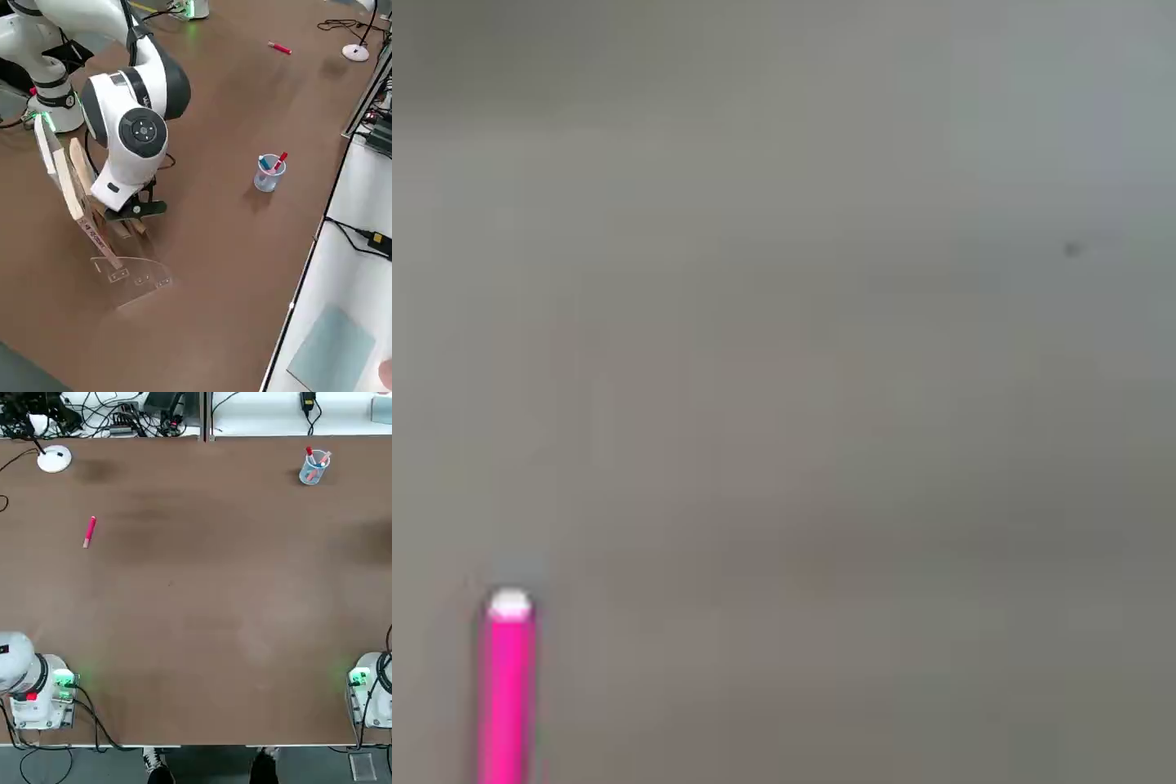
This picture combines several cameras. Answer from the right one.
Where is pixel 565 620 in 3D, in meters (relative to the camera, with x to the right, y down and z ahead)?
(-0.079, 0.084, 0.503)

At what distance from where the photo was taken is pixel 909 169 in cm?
51.2

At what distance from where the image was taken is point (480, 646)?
1.634 ft

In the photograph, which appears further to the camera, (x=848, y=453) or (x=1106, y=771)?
(x=1106, y=771)

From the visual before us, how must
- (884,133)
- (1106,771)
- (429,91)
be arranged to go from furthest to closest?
(1106,771), (884,133), (429,91)

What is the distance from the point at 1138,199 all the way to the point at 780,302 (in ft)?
0.423

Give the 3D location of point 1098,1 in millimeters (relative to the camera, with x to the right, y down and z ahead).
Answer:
(102, -130, 518)

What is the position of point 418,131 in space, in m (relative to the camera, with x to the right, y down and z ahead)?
(-0.125, -0.090, 0.476)

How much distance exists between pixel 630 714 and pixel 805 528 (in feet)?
0.311

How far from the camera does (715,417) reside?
1.663ft

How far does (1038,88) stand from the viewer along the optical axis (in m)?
0.518

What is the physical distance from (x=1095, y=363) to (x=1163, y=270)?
0.039 meters

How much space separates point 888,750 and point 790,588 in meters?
0.075

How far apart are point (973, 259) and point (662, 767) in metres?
0.216

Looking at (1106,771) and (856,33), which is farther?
(1106,771)

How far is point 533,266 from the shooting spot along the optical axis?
19.24 inches

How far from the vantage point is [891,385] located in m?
0.518

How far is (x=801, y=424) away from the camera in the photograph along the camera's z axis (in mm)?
514

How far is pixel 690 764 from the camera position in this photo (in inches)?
20.40

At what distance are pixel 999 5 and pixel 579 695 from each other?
281mm

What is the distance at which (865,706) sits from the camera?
529 millimetres

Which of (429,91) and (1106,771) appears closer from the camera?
(429,91)

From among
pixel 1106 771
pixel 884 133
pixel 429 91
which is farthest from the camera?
pixel 1106 771
